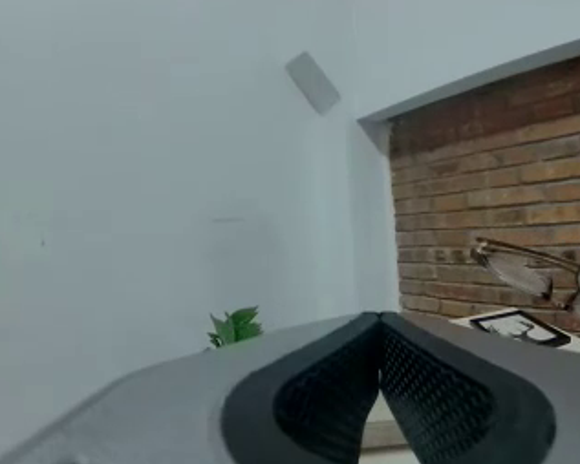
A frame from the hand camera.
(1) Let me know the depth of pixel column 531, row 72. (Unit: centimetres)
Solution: Somewhere near 49.1 cm.
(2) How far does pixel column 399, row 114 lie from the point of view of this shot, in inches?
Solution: Around 36.3 in.
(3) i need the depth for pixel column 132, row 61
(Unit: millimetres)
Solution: 697 mm or so.
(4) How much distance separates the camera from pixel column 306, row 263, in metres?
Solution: Around 0.992 m.
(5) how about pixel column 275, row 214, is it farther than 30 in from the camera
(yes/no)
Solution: Yes.
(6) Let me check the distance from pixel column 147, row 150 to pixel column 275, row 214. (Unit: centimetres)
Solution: That's roughly 42.6 cm.
